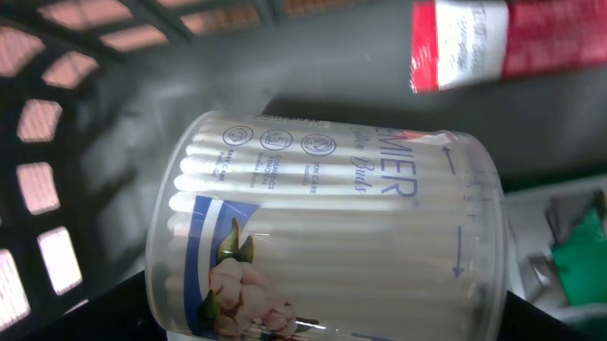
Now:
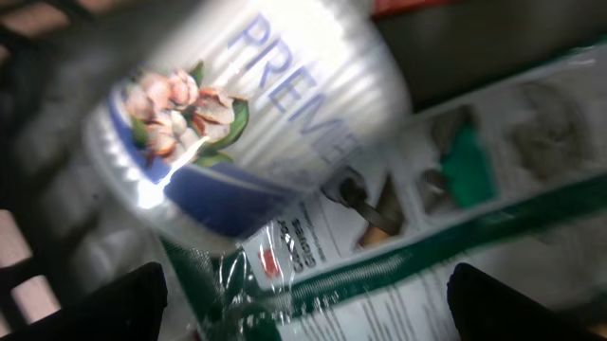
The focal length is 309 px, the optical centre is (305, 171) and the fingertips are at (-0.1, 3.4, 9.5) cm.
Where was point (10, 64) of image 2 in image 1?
[95, 76]
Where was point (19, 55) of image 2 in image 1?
[105, 68]
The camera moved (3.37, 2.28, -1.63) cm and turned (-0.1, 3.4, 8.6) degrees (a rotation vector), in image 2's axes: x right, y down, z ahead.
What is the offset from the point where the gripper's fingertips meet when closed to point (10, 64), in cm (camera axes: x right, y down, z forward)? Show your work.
Same point in image 1: (95, 76)
Lens distortion: small
With the camera's turn undone = (95, 76) rotated by (0.1, -3.4, -8.6) degrees = (54, 106)
Disparity in x = 54 - 10 = 44 px
Pixels from centre = 54 - 305 = -251 px
Depth = (focal length * move right - pixels from centre * move ahead) / disparity = (309 * 3.37 - (-251) * (-1.63)) / 44 = (1041.33 - 409.13) / 44 = 632.2 / 44 = 14.4 cm
Right of the camera ~ -13.9 cm
Down from the camera ~ -5.0 cm
Offset = (right, down, depth) - fingertips = (-13.9, -5.0, 14.4) - (-0.1, 3.4, 9.5) = (-13.8, -8.4, 4.9) cm
Between the fingers? no
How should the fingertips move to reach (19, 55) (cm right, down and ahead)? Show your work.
Same point in image 1: (105, 68)
Lens distortion: small
With the camera's turn undone = (105, 68) rotated by (0.1, -3.4, -8.6) degrees = (64, 97)
Disparity in x = 64 - 19 = 45 px
Pixels from centre = 64 - 305 = -241 px
Depth = (focal length * move right - pixels from centre * move ahead) / disparity = (309 * 3.37 - (-241) * (-1.63)) / 45 = (1041.33 - 392.83) / 45 = 648.5 / 45 = 14.4 cm
Right of the camera ~ -13.5 cm
Down from the camera ~ -5.5 cm
Offset = (right, down, depth) - fingertips = (-13.5, -5.5, 14.4) - (-0.1, 3.4, 9.5) = (-13.4, -8.9, 4.9) cm
Between the fingers? no
